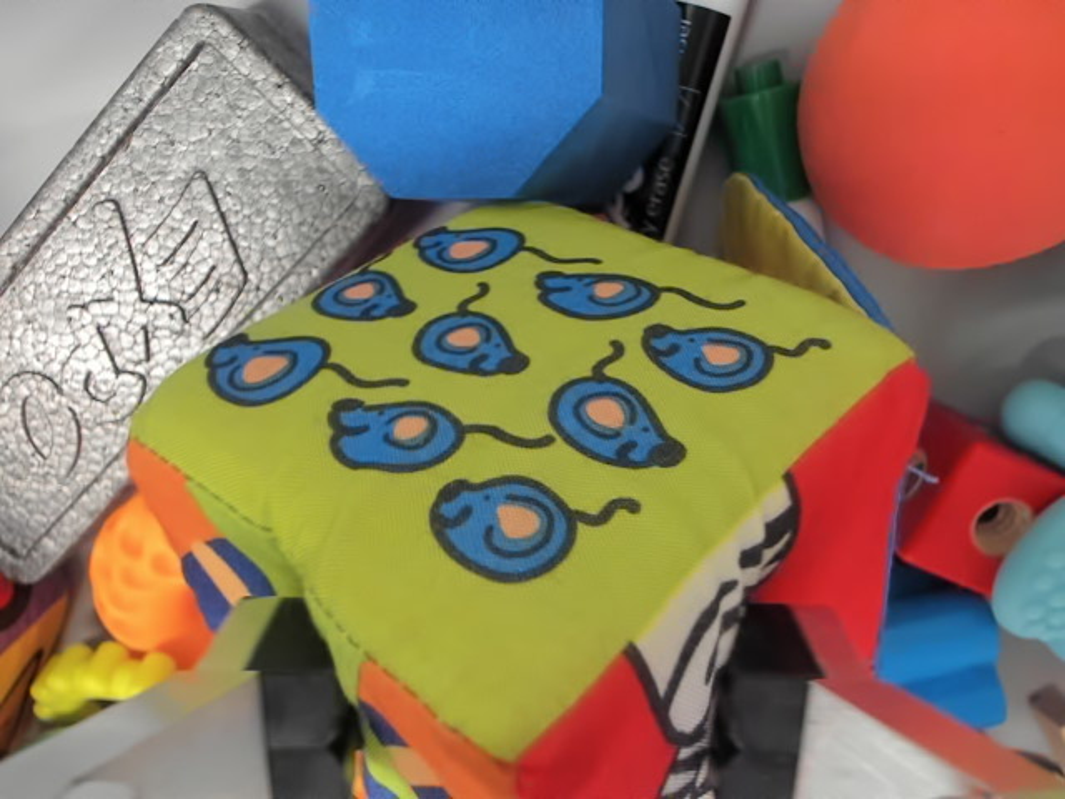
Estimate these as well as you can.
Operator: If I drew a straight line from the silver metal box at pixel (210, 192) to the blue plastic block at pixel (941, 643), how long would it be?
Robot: Approx. 183 millimeters
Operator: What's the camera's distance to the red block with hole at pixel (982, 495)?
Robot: Approx. 181 millimeters
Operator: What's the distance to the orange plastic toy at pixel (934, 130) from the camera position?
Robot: Approx. 139 millimeters
